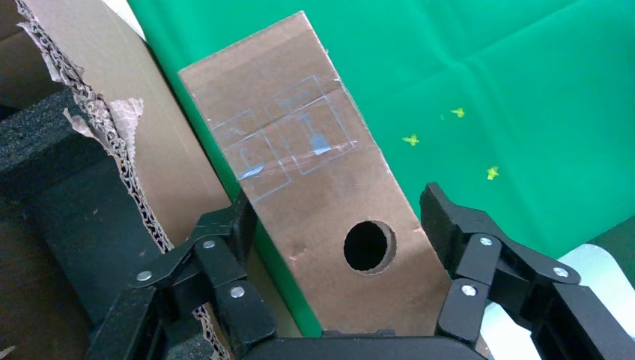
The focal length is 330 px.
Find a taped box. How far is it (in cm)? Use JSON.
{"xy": [267, 90], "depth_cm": 12.3}
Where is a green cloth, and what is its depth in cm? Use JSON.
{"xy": [526, 63], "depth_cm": 38.0}
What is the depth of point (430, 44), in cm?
37.0
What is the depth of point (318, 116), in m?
0.124
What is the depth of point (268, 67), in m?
0.123
